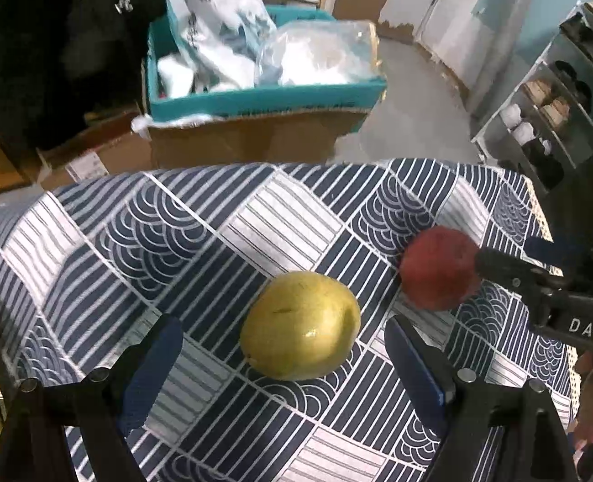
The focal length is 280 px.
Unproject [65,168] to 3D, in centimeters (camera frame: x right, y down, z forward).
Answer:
(-46.9, -14.9, 41.1)

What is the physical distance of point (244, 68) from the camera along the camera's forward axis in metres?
0.34

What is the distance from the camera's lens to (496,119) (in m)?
0.83

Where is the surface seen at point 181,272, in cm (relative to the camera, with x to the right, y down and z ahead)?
(-8.2, 2.3, 18.8)

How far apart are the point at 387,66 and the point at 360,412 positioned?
4.560 feet

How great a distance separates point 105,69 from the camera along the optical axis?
0.33 meters

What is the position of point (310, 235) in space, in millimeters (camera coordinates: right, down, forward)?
(11, -4, 223)

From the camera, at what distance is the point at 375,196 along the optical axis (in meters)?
0.24

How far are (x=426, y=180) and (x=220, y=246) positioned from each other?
0.21m

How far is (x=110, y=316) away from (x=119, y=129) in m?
0.51

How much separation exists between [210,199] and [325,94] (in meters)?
0.25

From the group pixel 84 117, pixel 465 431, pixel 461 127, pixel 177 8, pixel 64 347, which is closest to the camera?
pixel 465 431

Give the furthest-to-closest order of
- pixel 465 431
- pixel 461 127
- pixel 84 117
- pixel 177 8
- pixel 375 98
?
pixel 461 127
pixel 84 117
pixel 375 98
pixel 177 8
pixel 465 431

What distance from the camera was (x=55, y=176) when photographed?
1.322 ft

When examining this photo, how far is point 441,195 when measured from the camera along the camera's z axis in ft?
0.87

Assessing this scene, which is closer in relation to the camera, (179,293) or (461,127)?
(179,293)

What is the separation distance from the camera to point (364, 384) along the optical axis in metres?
0.20

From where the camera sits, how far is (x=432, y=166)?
271mm

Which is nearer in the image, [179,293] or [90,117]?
[179,293]

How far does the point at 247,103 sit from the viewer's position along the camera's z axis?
0.32m

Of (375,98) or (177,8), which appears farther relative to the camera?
(375,98)

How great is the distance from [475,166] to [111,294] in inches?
16.40

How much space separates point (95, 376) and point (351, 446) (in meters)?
0.19
